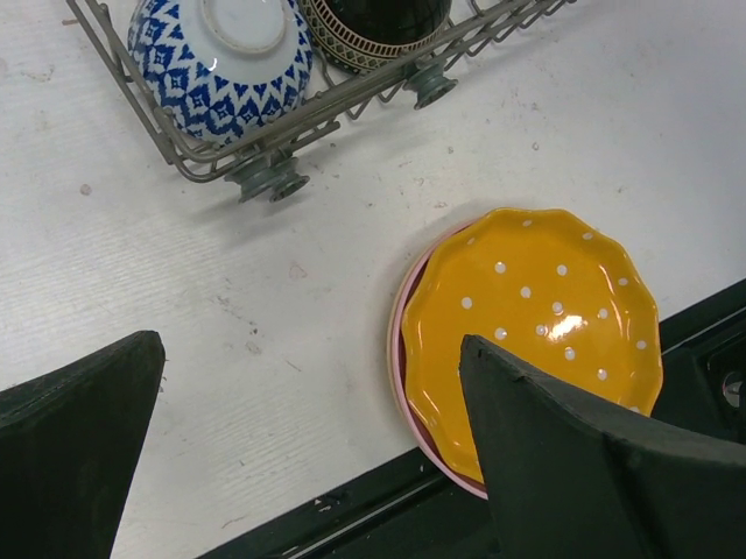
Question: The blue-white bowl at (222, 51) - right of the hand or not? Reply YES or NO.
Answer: NO

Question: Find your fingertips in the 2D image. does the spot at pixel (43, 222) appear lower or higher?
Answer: higher

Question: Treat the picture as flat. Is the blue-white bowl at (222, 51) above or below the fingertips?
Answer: above

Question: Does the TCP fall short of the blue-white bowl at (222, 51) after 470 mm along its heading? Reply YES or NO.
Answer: NO

